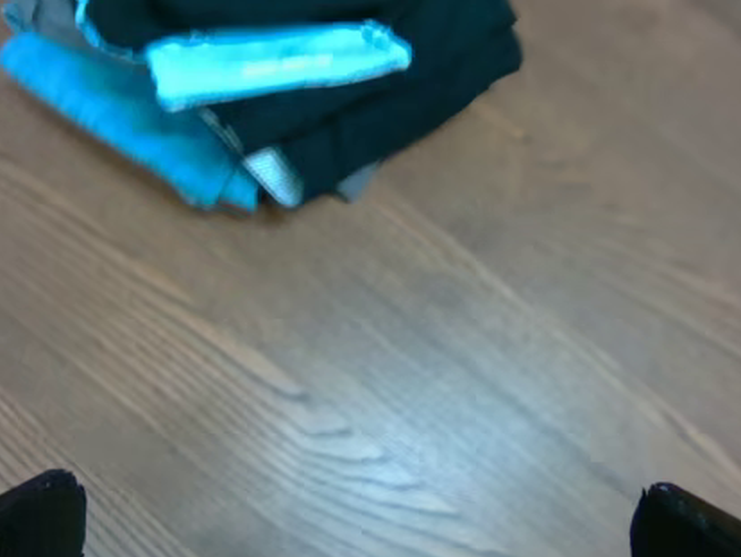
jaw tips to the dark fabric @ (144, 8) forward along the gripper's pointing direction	29cm.
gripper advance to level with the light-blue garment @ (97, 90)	33cm.
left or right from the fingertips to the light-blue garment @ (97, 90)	Left.
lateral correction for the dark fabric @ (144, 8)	Left.
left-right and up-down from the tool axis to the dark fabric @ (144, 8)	Left by 12cm, then up by 8cm.
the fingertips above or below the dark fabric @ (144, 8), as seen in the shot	Below.
